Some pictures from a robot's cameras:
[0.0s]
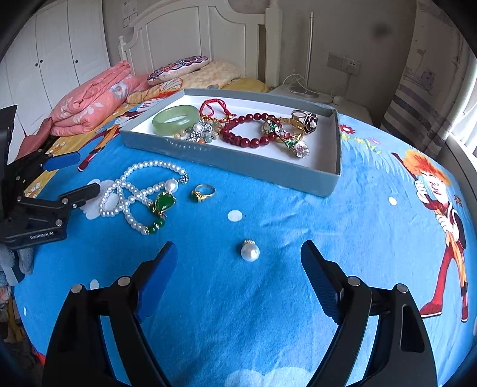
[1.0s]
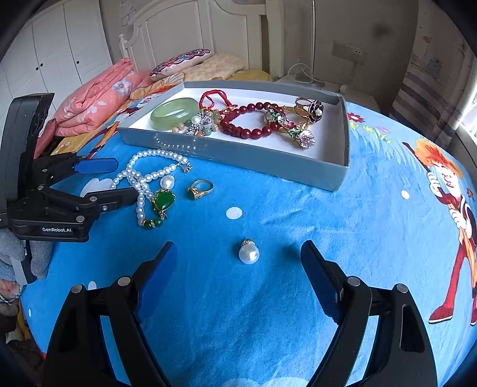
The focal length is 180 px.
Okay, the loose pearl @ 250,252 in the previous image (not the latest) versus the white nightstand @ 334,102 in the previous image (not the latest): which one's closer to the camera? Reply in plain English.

Of the loose pearl @ 250,252 in the previous image (not the latest) and the white nightstand @ 334,102 in the previous image (not the latest), the shallower in depth is the loose pearl.

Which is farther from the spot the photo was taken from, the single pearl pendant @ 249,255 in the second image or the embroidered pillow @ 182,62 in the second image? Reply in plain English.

Checking the single pearl pendant @ 249,255 in the second image against the embroidered pillow @ 182,62 in the second image, the farther from the camera turns out to be the embroidered pillow.

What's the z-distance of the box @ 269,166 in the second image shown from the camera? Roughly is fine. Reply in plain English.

In camera coordinates, the box @ 269,166 in the second image shown has a depth of 0.16 m.

